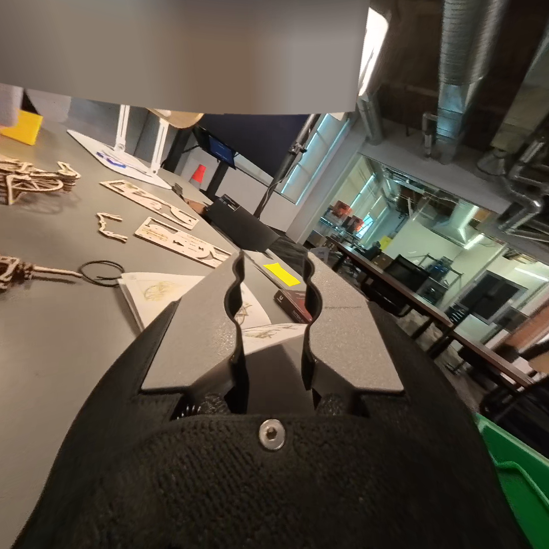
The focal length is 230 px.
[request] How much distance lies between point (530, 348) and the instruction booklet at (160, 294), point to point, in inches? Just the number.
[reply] 103.3
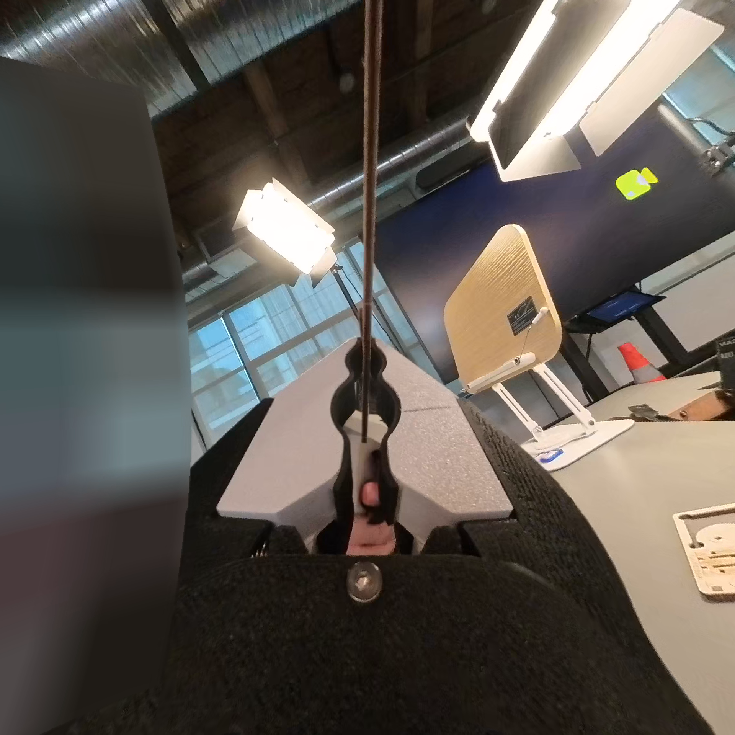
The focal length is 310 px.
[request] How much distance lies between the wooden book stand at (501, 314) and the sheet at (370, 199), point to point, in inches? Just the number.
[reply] 20.5
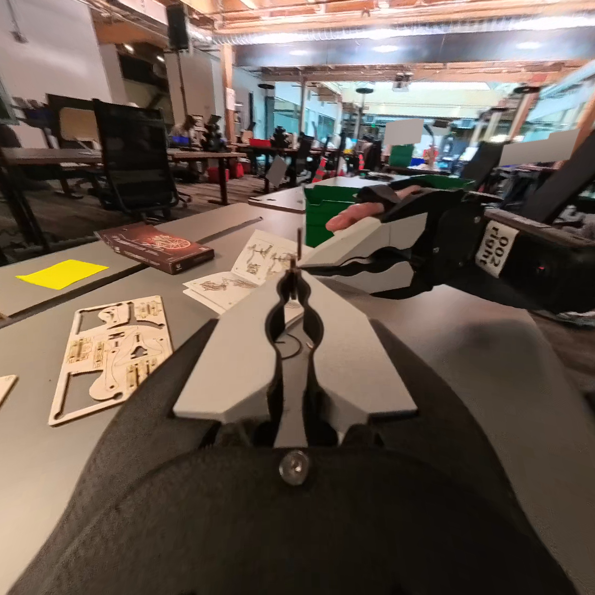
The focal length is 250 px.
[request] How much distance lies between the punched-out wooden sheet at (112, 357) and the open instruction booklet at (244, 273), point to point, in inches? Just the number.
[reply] 8.5
